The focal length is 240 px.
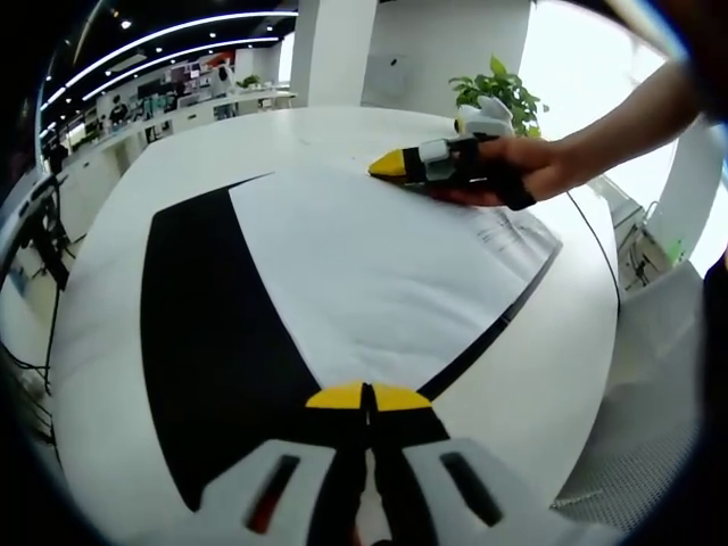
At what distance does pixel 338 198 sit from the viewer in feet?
0.82

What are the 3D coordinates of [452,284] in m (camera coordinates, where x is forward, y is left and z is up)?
(0.179, -0.066, -0.009)

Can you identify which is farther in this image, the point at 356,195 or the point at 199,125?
the point at 199,125

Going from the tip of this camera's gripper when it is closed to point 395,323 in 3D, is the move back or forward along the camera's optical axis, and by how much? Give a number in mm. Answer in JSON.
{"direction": "forward", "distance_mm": 36}

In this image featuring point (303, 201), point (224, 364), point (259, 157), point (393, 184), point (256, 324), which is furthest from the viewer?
point (259, 157)

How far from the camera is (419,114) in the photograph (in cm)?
108.9

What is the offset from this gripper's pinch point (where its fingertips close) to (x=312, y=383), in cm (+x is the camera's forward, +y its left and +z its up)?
(0.4, 3.4, -0.2)

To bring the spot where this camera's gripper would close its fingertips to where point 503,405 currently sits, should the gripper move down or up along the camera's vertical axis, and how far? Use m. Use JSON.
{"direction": "down", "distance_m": 0.027}

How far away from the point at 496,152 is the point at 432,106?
288.8 centimetres

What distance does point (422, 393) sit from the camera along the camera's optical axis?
0.405 feet

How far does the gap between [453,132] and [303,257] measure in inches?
35.06

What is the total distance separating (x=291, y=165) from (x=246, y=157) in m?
0.10

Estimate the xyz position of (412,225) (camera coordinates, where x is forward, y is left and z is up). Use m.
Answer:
(0.227, -0.044, 0.046)

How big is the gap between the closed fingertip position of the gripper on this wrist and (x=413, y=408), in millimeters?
34

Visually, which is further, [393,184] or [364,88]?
[364,88]

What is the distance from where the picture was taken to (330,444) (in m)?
0.06

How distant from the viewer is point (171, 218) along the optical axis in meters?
0.21

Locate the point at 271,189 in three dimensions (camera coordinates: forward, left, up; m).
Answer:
(0.258, 0.114, 0.100)

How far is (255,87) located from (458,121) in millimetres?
5616

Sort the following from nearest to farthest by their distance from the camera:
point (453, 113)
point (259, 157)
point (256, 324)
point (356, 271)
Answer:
point (256, 324) < point (356, 271) < point (259, 157) < point (453, 113)

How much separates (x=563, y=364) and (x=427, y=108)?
122.68 inches

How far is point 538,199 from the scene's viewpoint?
20.1cm

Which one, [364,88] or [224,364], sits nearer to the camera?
[224,364]

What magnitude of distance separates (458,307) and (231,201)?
0.26 metres

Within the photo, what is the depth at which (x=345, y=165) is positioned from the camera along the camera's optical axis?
1.038 ft

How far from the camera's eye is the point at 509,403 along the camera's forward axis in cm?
11.9

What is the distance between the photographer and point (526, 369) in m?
0.14
